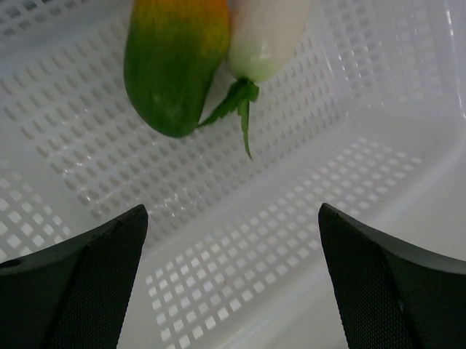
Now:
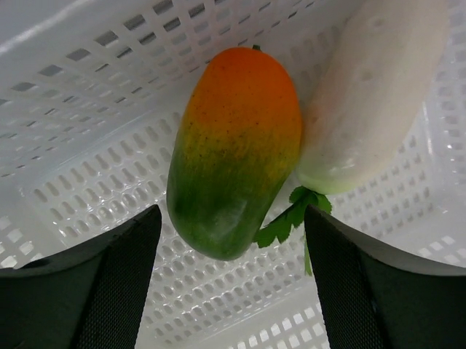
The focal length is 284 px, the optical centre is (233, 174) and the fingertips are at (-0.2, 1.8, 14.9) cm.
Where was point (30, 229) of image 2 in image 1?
out of view
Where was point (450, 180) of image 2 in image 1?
[346, 88]
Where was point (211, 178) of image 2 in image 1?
[162, 37]
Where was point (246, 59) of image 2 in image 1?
out of view
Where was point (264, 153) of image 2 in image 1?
[202, 17]
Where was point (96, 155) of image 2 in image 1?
[52, 57]
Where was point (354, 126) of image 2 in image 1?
[266, 9]
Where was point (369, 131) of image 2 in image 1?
[277, 14]
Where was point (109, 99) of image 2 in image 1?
out of view
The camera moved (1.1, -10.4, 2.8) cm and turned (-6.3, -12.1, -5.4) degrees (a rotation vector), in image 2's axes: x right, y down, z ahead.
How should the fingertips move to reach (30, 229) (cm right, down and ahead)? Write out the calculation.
Same point in image 1: out of view, so can't triangulate
Estimated depth ≈ 18.0 cm
Right of the camera ≈ -13.0 cm
Down from the camera ≈ 3.6 cm
From the fingertips = (right, down, depth) − fingertips = (-13.0, 3.6, 18.0) − (-0.2, 1.8, 14.9) = (-12.8, 1.8, 3.1) cm
Between the fingers? no
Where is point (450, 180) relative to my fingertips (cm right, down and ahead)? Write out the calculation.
Same point in image 1: (346, 88)
Lens distortion: small
With the camera's turn undone = (346, 88) rotated by (6.3, 12.1, 5.4) degrees = (441, 55)
Shift in y = 55 − 180 = -125 px
Pixels from centre = 55 − 174 = -119 px
Depth = (focal length × move down − pixels from centre × move ahead) ÷ shift = (284 × (-10.4) − (-119) × 2.8) ÷ (-125) = (-2953.6 − (-333.2)) ÷ (-125) = -2620.4 ÷ (-125) = 21.0 cm
Right of the camera ≈ 16.4 cm
Down from the camera ≈ 0.5 cm
From the fingertips = (right, down, depth) − fingertips = (16.4, 0.5, 21.0) − (-0.2, 1.8, 14.9) = (16.6, -1.3, 6.1) cm
Between the fingers? no
